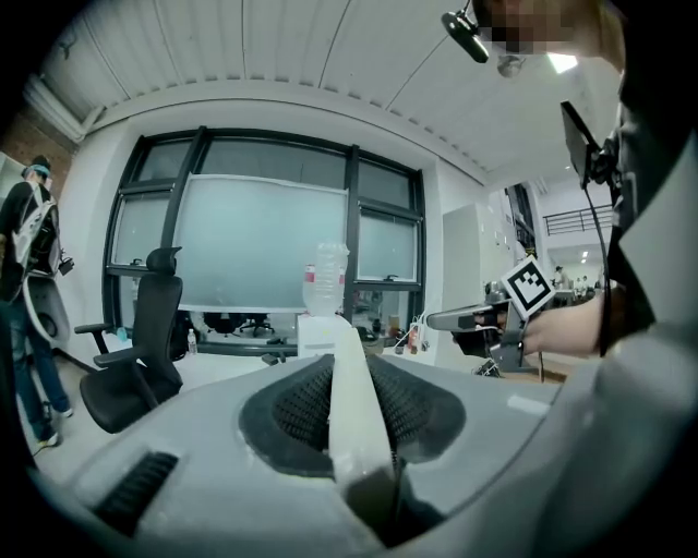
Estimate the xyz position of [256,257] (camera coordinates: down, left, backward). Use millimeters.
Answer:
(-163, 816, -1348)

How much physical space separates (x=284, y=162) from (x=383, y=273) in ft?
5.14

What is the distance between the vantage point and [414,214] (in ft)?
5.92

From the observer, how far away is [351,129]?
1.34 meters

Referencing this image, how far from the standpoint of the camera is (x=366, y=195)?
5.758ft

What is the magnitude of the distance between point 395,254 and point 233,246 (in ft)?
5.31

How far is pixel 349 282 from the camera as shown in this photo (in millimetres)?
1530

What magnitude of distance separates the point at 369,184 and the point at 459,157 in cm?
143.1

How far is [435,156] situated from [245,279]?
2.53 m

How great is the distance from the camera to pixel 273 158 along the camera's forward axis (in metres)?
1.40

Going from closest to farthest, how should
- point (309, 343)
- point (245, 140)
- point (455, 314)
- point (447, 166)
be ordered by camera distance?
point (455, 314) → point (309, 343) → point (245, 140) → point (447, 166)

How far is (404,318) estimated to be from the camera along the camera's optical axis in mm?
2040

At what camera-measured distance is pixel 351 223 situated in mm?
1549

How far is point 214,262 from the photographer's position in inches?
47.95

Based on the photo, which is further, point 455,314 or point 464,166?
point 464,166

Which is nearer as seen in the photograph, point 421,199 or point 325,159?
point 325,159

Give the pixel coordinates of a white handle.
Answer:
(351, 381)

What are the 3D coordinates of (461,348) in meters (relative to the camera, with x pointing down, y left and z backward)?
(0.128, -0.200, -0.244)
